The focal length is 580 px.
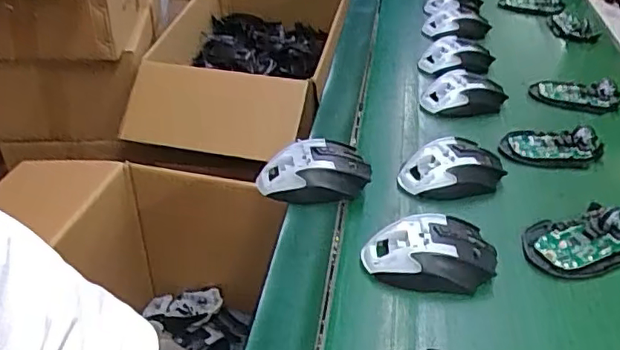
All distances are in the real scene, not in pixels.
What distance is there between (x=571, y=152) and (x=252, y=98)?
1.873ft

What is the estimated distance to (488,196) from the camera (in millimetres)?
613

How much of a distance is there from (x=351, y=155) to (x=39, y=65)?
79.1 cm

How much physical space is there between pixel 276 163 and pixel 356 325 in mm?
202

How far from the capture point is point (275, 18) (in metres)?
1.68

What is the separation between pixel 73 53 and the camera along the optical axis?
44.10 inches

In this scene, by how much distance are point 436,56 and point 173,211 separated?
464 mm

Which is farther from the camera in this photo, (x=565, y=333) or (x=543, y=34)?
(x=543, y=34)

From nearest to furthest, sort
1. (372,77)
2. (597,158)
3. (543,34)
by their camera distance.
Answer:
(597,158), (372,77), (543,34)

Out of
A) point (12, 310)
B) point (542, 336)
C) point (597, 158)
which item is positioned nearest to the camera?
point (12, 310)

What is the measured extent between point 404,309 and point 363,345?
0.06m

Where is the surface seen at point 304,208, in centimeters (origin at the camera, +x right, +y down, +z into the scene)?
(-0.6, 3.3, 57.7)

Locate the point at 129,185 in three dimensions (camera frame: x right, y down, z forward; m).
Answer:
(-0.272, 0.015, 0.871)

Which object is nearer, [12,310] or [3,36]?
[12,310]

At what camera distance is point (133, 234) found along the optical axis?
927mm

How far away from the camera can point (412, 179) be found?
0.62 metres

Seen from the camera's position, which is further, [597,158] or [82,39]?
[82,39]

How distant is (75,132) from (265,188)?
76.6 cm

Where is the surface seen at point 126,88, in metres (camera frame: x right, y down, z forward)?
(-0.363, -0.169, 1.136)

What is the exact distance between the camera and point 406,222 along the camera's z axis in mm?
521

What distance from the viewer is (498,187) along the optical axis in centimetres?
62.0

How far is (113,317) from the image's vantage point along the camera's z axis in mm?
326

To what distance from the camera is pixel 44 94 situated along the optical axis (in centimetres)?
116.4
